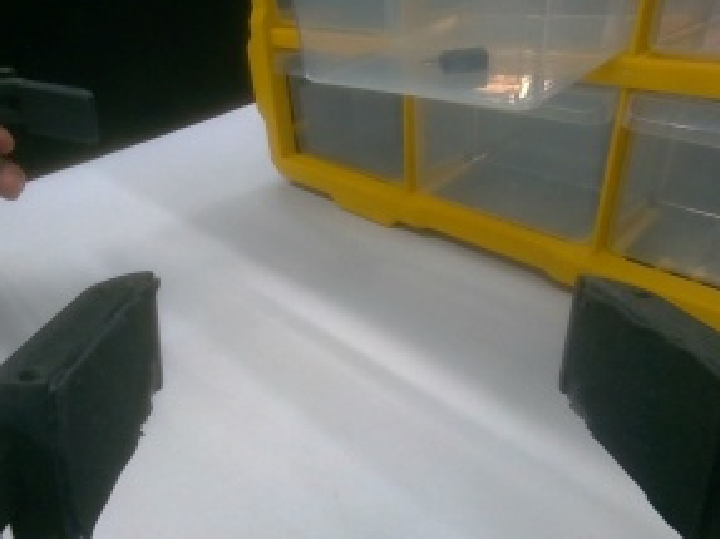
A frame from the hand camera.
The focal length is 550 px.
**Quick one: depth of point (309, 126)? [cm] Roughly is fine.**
41 cm, roughly.

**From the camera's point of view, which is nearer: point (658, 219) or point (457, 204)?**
The nearer one is point (658, 219).

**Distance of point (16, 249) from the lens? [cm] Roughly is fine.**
Roughly 38 cm from the viewpoint.

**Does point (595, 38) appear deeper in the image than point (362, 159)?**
nope

